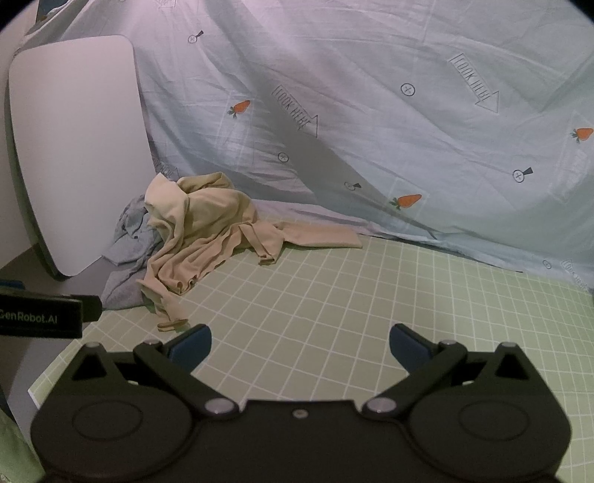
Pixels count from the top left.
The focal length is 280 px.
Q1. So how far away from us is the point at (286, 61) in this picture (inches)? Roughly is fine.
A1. roughly 20 inches

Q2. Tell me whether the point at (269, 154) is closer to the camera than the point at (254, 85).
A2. no

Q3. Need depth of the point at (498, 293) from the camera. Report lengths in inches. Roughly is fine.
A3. roughly 19 inches

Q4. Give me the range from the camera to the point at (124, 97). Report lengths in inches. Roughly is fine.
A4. roughly 21 inches

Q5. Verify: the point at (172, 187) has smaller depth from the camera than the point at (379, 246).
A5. yes

